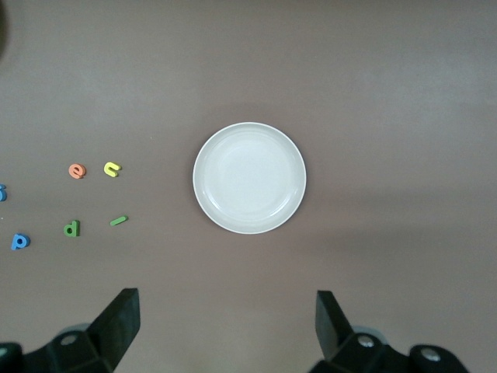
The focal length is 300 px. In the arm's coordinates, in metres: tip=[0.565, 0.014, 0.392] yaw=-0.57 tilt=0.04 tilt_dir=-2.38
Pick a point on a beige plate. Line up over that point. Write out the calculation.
Beige plate: pixel (248, 178)
Spot straight below the gripper: (244, 186)
Offset right in the image ≈ 0.008 m
Offset up in the image ≈ 0.015 m
Image right, in the arm's axes = (cos(yaw), sin(yaw)) = (cos(-0.57), sin(-0.57)) = (0.842, -0.540)
Image up, in the arm's axes = (-sin(yaw), cos(yaw)) = (0.540, 0.842)
Move = offset right · image right + offset up · image up = 0.008 · (0.842, -0.540) + 0.015 · (0.540, 0.842) = (0.015, 0.008) m
Target = tip + move = (0.565, 0.014) + (0.015, 0.008) = (0.580, 0.022) m
Length of the move = √(0.015² + 0.008²) = 0.017 m
Lined up before moving (within 0.02 m)? 0.017 < 0.02, so yes
